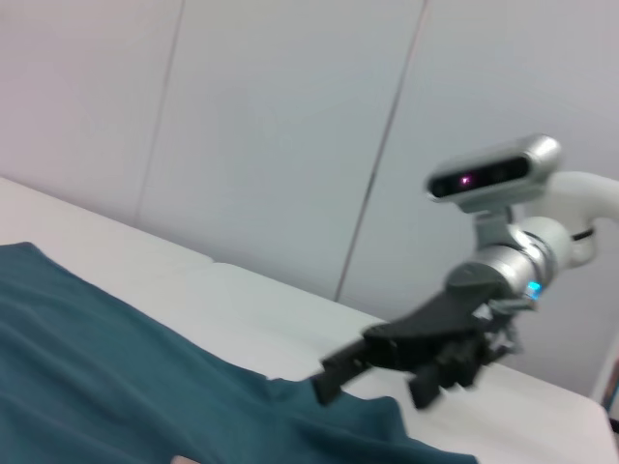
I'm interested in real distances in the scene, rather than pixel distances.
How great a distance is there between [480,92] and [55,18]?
72.1 centimetres

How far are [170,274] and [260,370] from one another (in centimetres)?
27.6

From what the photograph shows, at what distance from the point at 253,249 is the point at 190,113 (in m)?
0.249

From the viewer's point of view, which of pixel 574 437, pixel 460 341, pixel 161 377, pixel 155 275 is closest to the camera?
pixel 460 341

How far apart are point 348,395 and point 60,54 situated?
0.801m

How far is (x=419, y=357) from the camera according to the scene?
415mm

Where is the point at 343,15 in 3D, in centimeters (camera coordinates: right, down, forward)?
(6.0, -32.7, 88.0)

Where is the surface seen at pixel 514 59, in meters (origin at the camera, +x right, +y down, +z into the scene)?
(0.287, -0.241, 0.810)

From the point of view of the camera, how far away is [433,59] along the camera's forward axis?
844 millimetres

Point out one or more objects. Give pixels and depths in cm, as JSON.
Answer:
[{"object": "shirt", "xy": [97, 368], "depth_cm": 47.4}]

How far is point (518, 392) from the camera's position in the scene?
71.7cm

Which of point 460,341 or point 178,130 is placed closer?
point 460,341

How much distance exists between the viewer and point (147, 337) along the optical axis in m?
0.575

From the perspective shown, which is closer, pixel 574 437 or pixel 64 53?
pixel 574 437

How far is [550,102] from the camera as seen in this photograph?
80.1 centimetres

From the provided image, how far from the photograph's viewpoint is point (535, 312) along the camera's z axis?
0.823m

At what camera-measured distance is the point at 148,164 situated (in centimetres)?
100.4

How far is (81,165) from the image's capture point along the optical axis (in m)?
1.041
